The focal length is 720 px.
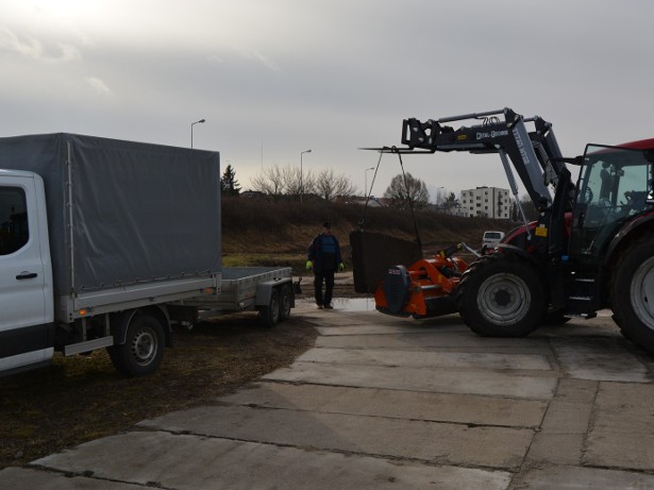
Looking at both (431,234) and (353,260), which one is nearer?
(353,260)

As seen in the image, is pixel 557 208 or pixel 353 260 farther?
pixel 353 260

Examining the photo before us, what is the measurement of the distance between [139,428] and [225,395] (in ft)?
4.42

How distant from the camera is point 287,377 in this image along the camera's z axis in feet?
27.6

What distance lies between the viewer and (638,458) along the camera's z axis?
16.8ft

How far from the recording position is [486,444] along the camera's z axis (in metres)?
5.64

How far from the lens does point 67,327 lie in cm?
745

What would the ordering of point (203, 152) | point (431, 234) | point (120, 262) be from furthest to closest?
point (431, 234), point (203, 152), point (120, 262)

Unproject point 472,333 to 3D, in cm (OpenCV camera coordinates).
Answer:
(233, 141, 1136)

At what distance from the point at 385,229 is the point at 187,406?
58119 mm

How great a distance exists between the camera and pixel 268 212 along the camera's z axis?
2137 inches

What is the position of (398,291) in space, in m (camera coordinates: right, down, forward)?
(1.20, 0.79, 12.07)

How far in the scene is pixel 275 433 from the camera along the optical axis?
6.18 metres

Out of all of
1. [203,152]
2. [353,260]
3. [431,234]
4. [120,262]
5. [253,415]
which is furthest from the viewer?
[431,234]

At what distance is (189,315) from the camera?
373 inches

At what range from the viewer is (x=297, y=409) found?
694 centimetres

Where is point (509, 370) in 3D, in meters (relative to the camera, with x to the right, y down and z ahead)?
(2.19, 1.50, 8.49)

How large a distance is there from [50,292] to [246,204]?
4664 cm

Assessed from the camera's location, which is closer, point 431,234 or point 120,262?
point 120,262

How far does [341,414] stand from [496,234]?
131ft

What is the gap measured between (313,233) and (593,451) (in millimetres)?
50182

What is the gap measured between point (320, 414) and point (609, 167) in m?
5.58

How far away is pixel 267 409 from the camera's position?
699cm
